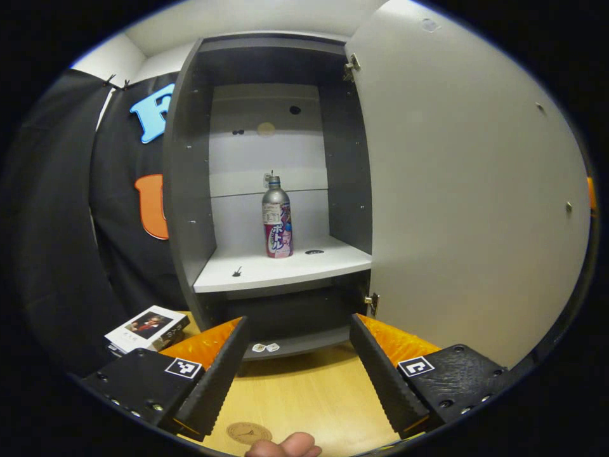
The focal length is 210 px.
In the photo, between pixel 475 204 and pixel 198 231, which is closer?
pixel 475 204

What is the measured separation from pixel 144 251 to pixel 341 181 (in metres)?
0.758

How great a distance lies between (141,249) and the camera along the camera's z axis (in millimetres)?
600

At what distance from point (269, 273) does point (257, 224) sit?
0.802ft

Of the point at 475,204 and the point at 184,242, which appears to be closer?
the point at 475,204

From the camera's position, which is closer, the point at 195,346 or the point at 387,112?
the point at 195,346

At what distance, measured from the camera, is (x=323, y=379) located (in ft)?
1.180

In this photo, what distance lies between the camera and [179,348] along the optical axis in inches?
3.16

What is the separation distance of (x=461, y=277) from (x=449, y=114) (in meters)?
0.213

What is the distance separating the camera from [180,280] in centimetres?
25.6

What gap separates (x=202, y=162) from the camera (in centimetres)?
41.9

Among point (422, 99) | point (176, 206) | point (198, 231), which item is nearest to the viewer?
point (422, 99)

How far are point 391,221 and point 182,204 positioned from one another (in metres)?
0.336

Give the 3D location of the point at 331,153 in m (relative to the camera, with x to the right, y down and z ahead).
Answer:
(0.075, -0.235, 0.521)

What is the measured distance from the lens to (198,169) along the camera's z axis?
1.246ft

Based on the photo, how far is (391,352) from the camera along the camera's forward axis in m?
0.084

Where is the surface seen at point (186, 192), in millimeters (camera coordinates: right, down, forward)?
(-204, -72, 303)

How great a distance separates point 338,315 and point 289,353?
0.587ft

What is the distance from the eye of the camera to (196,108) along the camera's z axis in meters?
0.315

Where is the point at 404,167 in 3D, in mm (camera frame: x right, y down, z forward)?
(143, -100, 254)

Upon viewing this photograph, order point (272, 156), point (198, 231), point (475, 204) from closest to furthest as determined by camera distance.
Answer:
point (475, 204) < point (198, 231) < point (272, 156)

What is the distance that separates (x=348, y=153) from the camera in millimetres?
428

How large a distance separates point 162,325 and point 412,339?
59.9 cm
